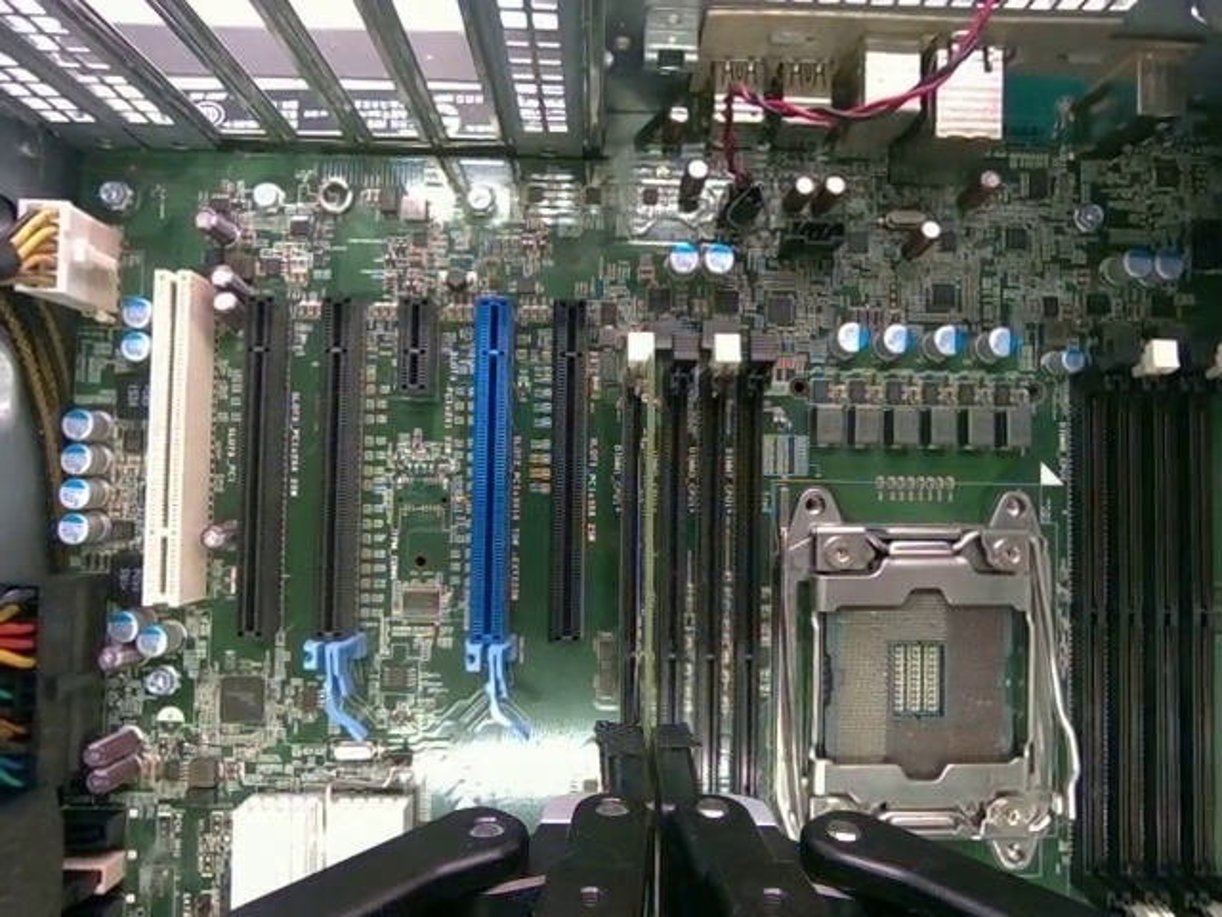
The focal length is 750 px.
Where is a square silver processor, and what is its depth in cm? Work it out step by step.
Pixel: (930, 726)
Opposite edges: (775, 675), (1059, 680)
Apparent size = √((1059 − 775)² + (680 − 675)²) = 284 px
True size ≈ 7.9 cm
Distance from the camera = focal length × true size / apparent size = 750 × 7.9 / 284 = 20.9 cm
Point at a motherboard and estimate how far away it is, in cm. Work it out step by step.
Pixel: (527, 457)
Opposite edges: (62, 536), (1177, 520)
Apparent size = √((1177 − 62)² + (536 − 520)²) = 1115 px
True size ≈ 30.5 cm
Distance from the camera = focal length × true size / apparent size = 750 × 30.5 / 1115 = 20.5 cm
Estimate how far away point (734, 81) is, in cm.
19.6
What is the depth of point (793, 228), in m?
0.204
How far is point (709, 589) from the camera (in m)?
0.207
